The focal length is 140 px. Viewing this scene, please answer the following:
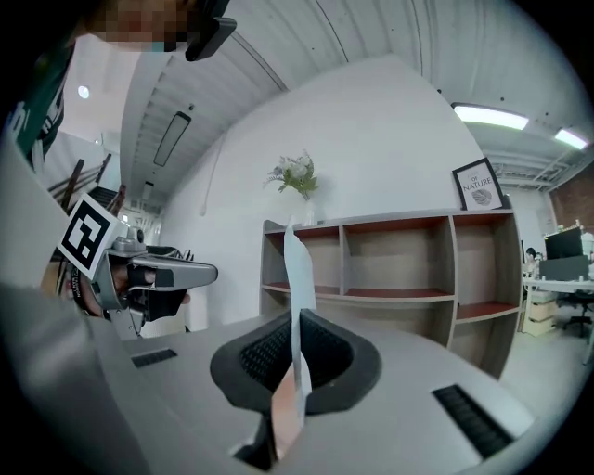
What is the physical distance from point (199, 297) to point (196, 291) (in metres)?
0.08

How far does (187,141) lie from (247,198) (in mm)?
2100

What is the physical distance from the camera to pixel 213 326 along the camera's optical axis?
841 millimetres

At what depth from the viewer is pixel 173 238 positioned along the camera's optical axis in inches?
70.85

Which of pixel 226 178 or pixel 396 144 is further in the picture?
pixel 226 178

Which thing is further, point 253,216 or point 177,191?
point 177,191

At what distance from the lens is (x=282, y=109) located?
948mm

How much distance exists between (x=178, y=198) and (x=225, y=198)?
199.6 cm

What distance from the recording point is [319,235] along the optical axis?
0.55 metres

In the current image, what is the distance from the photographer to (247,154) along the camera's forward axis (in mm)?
1036

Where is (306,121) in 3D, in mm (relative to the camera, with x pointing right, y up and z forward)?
(46, 791, 771)

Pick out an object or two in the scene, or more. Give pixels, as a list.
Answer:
- paper (294, 279)

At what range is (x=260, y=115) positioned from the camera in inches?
44.46

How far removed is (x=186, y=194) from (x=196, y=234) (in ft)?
3.74

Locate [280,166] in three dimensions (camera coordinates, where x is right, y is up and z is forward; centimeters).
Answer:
(-7.3, 27.7, 49.3)

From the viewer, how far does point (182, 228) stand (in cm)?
157.8

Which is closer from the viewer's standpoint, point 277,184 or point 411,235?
point 411,235

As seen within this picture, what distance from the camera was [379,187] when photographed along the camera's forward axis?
0.50 metres
